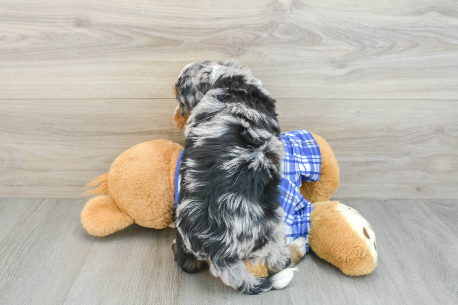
Please estimate how far the brown teddy bear seen at (158, 199) lies from the surface at (442, 170). Use centimetres. Digits only.
48.8
How far from the camera would you say the surface at (276, 153) is, in centimetres? Digits only.
50.2
So how far is the surface at (276, 153) from the surface at (122, 105), in centimetres? Digits only.
29.4
How much distance separates the camera from the merle puppy seen at (229, 177), in centimetres? Digits only.
47.9
How far off is the merle puppy seen at (229, 177) from the surface at (233, 134), in centimetres? Digits only.
5.2
